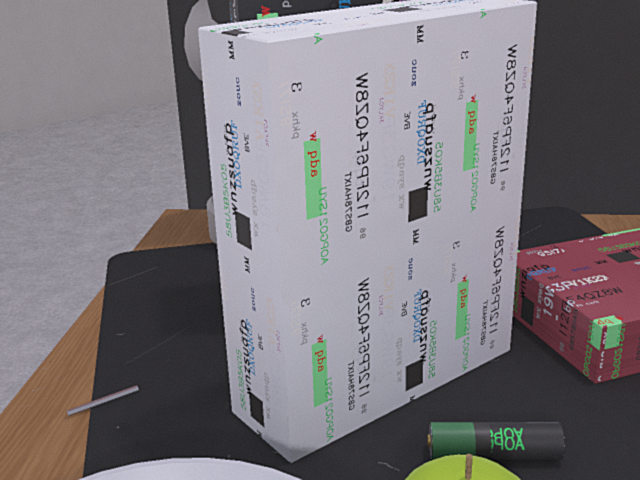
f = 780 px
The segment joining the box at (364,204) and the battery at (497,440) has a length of 13.4 centimetres.
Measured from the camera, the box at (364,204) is 37.1 centimetres away.
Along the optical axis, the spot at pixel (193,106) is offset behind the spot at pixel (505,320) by 33.6 centimetres.
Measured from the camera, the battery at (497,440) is 38.4 centimetres away.
